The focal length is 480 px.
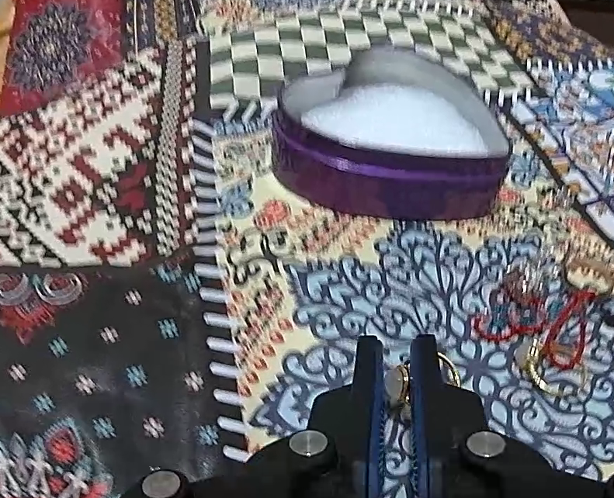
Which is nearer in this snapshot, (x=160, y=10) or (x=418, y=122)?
(x=418, y=122)

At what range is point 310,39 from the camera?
274 mm

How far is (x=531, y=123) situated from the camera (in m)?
0.245

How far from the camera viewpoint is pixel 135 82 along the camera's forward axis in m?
0.255

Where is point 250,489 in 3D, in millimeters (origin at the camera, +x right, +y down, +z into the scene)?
(-11, 39, 72)

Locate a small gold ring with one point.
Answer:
(398,381)

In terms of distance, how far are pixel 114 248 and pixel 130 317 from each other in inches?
1.62

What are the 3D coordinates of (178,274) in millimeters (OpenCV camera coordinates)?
(-51, 10, 183)

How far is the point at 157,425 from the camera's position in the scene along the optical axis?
14.2cm

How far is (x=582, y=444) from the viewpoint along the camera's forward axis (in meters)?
0.116

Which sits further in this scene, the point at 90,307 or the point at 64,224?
the point at 64,224

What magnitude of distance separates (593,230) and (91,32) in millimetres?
516

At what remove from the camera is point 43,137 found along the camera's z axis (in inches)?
8.92

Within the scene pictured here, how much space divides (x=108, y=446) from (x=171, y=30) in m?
0.466

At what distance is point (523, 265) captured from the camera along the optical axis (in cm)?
17.3

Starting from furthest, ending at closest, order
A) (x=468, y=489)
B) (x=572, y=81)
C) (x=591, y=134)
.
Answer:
(x=572, y=81)
(x=591, y=134)
(x=468, y=489)

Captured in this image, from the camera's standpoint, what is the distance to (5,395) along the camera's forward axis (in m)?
0.137

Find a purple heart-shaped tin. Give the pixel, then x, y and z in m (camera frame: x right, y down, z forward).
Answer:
[390, 154], at (0.030, -0.035, 0.171)

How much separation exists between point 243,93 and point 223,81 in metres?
0.014
